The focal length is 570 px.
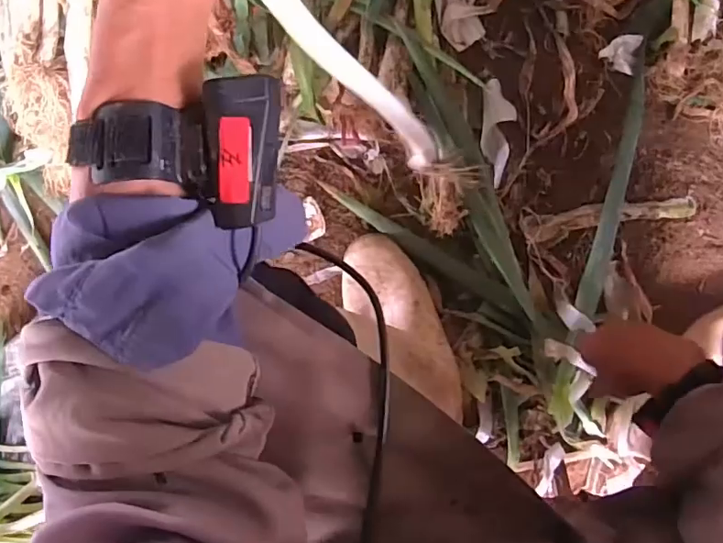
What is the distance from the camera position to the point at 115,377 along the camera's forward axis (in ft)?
0.752

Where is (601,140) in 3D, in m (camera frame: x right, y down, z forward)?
(0.343, -0.188, 0.742)

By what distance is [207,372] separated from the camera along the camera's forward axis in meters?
0.260

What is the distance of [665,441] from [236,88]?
1.324 ft

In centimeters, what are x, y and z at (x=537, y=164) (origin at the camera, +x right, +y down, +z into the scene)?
(24.2, -14.7, 74.4)

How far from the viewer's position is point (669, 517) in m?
0.368

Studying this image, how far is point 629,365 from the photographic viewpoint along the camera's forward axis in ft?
1.519

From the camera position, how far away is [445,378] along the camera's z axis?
613 mm

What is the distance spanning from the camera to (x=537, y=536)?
31.7cm

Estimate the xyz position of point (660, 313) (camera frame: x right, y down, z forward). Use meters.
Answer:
(0.431, 0.061, 0.731)

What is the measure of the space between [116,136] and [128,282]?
0.065 meters

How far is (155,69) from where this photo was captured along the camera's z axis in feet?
0.764

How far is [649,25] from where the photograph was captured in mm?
721

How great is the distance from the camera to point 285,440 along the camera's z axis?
30.9 centimetres
